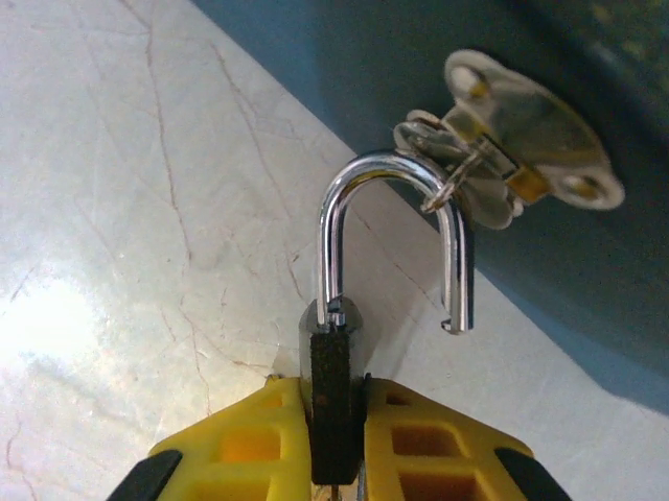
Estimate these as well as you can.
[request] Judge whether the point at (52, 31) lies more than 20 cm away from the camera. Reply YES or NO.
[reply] NO
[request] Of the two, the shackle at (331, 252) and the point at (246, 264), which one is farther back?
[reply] The point at (246, 264).
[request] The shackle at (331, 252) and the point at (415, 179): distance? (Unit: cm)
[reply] Around 2.0 cm, point to point.
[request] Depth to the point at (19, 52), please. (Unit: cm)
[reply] It's 10.0 cm away.
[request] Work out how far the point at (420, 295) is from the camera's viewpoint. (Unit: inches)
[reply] Approximately 4.2 in.
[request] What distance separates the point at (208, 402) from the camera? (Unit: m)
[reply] Depth: 0.102 m.
